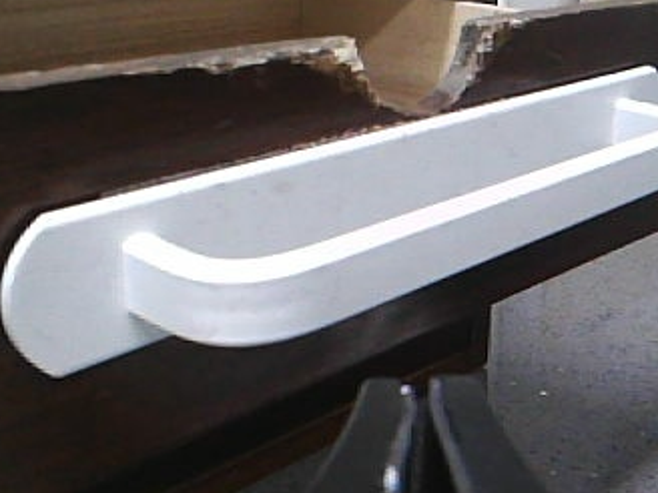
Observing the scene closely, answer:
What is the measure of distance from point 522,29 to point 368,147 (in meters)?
0.063

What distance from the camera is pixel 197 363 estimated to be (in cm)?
19.8

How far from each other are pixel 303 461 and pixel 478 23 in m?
0.220

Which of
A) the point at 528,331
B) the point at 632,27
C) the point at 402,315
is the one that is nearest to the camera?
the point at 402,315

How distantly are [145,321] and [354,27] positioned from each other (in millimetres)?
301

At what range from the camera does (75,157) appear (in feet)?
0.564

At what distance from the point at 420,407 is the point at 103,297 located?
0.082 m

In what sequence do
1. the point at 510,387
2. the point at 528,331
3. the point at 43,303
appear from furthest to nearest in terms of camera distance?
the point at 528,331 > the point at 510,387 > the point at 43,303

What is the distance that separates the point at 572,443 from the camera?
16.32 inches

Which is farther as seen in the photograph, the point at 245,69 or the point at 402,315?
the point at 402,315

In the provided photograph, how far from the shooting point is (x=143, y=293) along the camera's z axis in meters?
0.175

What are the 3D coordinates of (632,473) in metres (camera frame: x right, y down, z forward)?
(0.120, 0.090, 0.392)

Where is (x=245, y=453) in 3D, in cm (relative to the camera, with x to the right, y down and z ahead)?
(-3.1, 7.7, 38.3)

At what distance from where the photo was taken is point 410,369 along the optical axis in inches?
16.96

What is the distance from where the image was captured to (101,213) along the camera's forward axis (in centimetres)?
17.3

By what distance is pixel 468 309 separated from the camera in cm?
24.9

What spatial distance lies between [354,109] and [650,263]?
44.4 cm

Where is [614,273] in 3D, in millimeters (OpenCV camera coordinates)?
(175, 17, 597)

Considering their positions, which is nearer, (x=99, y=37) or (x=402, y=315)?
(x=402, y=315)

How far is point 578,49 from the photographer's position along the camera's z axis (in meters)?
0.263

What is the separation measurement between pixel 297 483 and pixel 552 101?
0.201 m

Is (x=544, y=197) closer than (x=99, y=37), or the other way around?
(x=544, y=197)

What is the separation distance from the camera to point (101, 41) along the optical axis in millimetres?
384
